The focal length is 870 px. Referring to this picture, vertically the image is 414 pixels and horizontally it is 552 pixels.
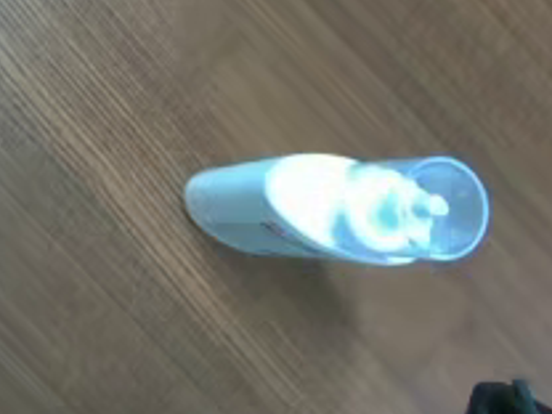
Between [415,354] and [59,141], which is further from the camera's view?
[415,354]

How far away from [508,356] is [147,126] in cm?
20.1

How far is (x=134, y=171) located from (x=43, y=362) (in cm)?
8.9

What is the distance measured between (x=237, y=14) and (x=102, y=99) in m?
0.08

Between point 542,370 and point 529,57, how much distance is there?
0.15 metres

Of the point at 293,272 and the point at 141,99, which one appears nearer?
the point at 141,99

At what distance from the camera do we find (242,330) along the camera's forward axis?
1.284 ft

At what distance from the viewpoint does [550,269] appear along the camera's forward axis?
0.46 m

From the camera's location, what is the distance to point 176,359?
1.240 feet

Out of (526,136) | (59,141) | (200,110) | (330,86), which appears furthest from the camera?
(526,136)

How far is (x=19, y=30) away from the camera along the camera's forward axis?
35.3 centimetres

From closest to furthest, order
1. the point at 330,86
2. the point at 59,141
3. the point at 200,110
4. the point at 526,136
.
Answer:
the point at 59,141
the point at 200,110
the point at 330,86
the point at 526,136

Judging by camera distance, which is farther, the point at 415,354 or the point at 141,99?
the point at 415,354

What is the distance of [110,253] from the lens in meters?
0.37

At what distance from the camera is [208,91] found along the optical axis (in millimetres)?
388

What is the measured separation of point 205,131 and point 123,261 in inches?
2.70

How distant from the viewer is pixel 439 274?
1.419ft

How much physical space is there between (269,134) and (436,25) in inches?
4.06

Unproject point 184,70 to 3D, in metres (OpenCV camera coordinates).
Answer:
(-0.041, -0.061, 0.384)

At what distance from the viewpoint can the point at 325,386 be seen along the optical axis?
1.334 feet

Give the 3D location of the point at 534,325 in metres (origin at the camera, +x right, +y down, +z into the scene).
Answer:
(0.115, 0.053, 0.453)

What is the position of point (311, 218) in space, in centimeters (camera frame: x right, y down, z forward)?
(1.0, 0.3, 29.6)

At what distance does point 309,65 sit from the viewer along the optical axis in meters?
0.41
